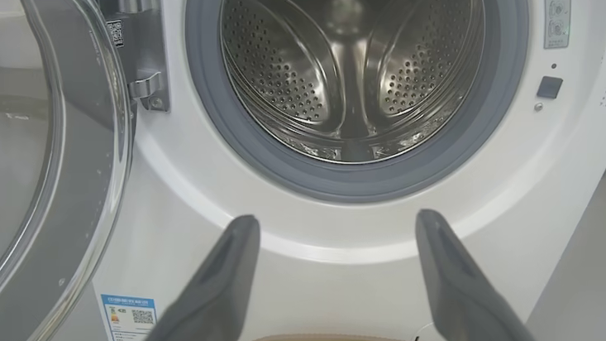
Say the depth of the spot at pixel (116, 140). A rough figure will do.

25 cm

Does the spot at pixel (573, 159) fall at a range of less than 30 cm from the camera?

no

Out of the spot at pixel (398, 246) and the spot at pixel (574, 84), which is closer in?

the spot at pixel (574, 84)

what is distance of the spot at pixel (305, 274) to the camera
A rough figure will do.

50 cm

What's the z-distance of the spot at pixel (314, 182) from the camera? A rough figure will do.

45 cm

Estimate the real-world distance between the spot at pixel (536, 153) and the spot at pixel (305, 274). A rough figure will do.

30 cm

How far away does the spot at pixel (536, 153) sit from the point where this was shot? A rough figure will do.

42 cm

